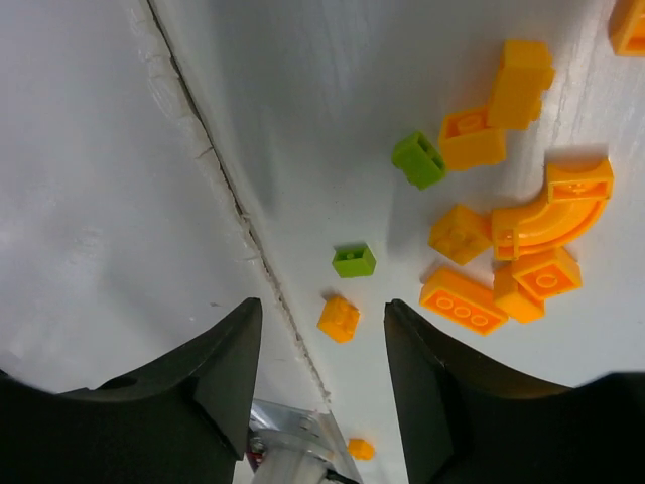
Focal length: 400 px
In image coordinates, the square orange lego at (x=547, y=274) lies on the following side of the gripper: right.
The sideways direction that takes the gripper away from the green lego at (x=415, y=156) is left.
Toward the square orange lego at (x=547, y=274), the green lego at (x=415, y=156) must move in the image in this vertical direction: down.
